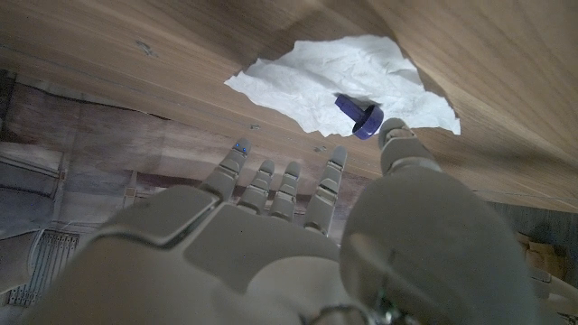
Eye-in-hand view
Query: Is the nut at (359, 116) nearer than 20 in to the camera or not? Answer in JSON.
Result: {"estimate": true}
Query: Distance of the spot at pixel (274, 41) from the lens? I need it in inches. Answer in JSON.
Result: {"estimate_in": 6.2}
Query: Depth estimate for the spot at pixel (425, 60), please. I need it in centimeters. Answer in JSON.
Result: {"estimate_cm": 13.7}
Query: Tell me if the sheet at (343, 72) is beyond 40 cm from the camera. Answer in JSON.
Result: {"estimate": false}
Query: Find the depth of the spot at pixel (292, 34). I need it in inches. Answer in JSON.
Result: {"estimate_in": 5.7}
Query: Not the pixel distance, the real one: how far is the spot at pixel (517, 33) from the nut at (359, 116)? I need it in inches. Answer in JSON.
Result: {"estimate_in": 4.6}
